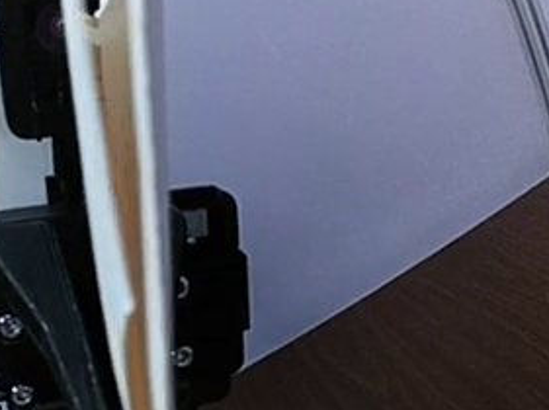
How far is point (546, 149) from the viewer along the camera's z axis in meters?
0.908

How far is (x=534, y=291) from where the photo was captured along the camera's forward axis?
0.654m

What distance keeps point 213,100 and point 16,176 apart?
55.0cm

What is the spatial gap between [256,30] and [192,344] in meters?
0.577

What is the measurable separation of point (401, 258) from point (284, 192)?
0.192m

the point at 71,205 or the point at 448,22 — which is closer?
the point at 71,205

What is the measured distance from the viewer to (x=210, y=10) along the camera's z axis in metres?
0.703

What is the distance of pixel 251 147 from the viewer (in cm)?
75.2

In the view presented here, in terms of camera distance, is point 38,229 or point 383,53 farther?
point 383,53

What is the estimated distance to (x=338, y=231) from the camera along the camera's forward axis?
32.06 inches

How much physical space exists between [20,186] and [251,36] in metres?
0.570

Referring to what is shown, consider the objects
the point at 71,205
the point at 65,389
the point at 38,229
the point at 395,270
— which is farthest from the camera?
the point at 395,270

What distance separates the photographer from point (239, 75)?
0.730m

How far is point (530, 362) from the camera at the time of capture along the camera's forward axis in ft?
1.870

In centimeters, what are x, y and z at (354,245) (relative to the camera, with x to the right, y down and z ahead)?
(10.0, 4.9, 82.6)

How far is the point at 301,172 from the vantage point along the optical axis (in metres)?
0.781

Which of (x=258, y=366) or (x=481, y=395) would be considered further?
(x=258, y=366)

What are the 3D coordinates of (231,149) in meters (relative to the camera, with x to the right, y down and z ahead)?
(-0.048, -0.062, 0.745)

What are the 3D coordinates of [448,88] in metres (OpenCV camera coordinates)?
(0.226, -0.149, 0.830)

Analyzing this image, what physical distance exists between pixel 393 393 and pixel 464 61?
0.443m

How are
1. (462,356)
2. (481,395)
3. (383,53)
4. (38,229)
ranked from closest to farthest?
(38,229) → (481,395) → (462,356) → (383,53)

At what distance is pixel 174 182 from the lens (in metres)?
0.729

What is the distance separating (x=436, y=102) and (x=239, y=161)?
0.271 metres
